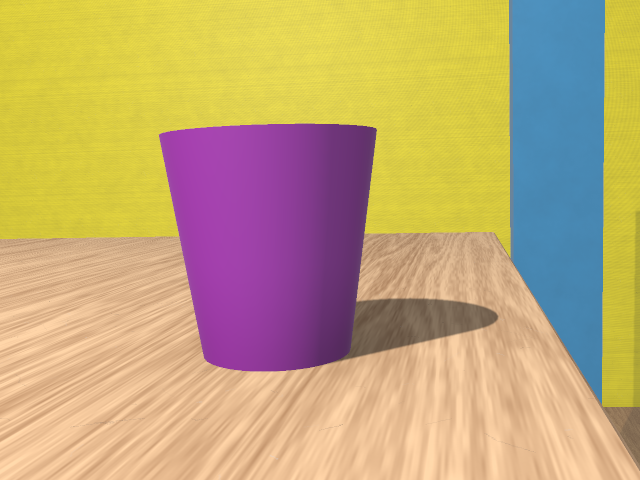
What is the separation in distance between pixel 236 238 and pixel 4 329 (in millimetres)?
168

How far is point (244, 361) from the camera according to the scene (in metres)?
0.241

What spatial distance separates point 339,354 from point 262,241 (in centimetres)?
5.7

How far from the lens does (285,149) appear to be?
222 millimetres

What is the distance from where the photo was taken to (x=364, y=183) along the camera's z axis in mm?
248

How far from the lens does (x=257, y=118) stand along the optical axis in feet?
9.110

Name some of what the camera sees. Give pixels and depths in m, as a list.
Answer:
- cup (272, 238): 0.229 m

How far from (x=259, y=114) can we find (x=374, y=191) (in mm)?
588

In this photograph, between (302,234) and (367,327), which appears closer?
(302,234)

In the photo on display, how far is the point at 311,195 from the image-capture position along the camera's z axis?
229 mm

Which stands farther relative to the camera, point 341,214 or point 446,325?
point 446,325

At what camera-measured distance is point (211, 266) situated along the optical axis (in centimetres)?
23.7

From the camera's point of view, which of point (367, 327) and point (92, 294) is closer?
point (367, 327)

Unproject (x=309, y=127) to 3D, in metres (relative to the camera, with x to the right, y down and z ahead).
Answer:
(-0.004, -0.038, 0.223)

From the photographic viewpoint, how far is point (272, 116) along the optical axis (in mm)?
2770

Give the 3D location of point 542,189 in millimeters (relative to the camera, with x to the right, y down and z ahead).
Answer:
(410, -93, 1202)

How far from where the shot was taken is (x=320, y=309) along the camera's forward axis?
0.789 ft

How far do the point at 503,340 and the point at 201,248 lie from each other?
0.132 meters
